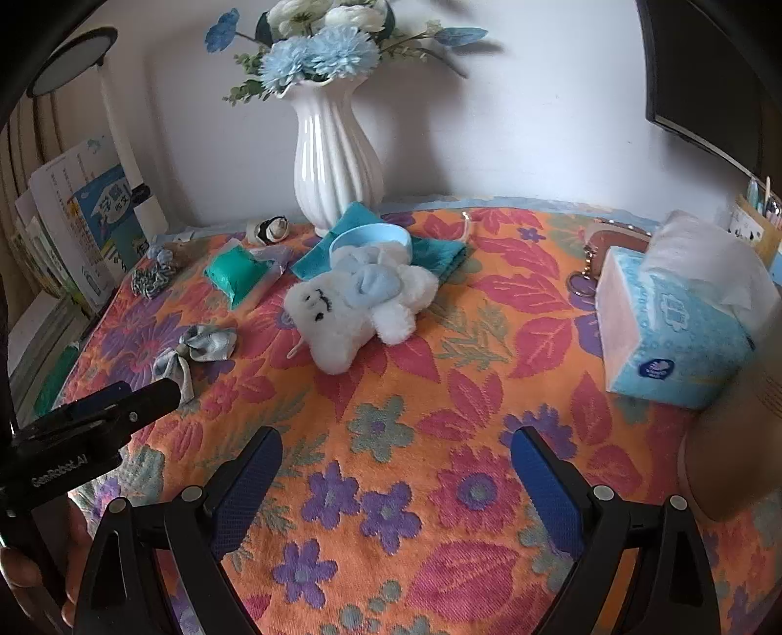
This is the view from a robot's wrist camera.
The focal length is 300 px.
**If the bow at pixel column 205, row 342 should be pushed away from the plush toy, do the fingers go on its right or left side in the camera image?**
right

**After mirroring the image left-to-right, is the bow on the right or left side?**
right

